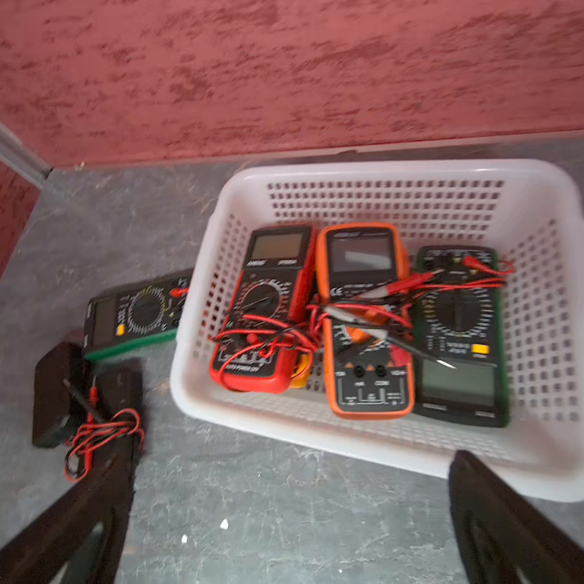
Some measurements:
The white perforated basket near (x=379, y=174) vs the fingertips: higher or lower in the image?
higher
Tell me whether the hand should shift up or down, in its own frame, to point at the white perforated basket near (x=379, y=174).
up
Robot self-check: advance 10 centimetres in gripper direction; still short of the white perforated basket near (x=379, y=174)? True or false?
true
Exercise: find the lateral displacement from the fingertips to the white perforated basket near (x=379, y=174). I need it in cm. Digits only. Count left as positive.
-9.8
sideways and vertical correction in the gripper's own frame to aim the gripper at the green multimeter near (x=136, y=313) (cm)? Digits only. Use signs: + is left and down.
[20.9, 14.7]
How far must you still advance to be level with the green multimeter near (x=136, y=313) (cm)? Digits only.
32.8
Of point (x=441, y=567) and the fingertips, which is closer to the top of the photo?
the fingertips
